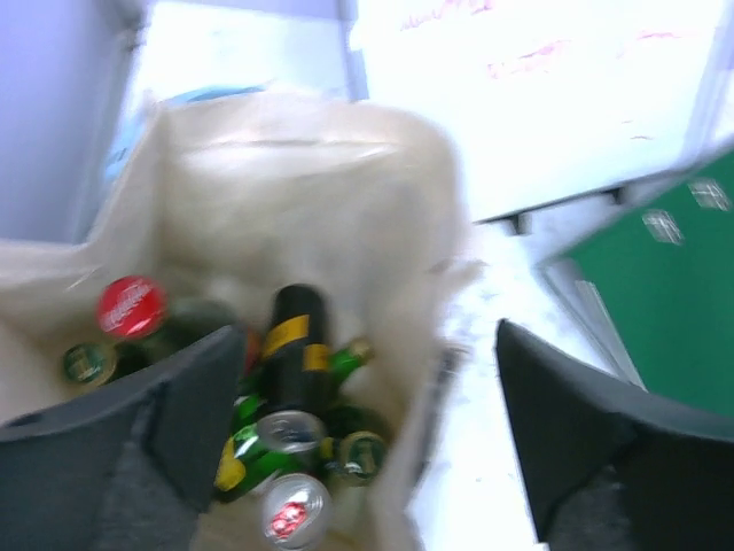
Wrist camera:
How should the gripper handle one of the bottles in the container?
Grip it gently but firmly, and lift slowly
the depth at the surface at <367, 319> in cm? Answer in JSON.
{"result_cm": 45.1}
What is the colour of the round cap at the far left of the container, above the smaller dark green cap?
Red
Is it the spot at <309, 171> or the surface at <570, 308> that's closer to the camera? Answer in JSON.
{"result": "spot at <309, 171>"}
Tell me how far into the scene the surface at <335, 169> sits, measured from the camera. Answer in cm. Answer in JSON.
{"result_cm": 30.0}
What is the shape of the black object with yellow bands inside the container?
Long and cylindrical
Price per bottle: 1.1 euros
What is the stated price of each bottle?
1.1 euros per bottle
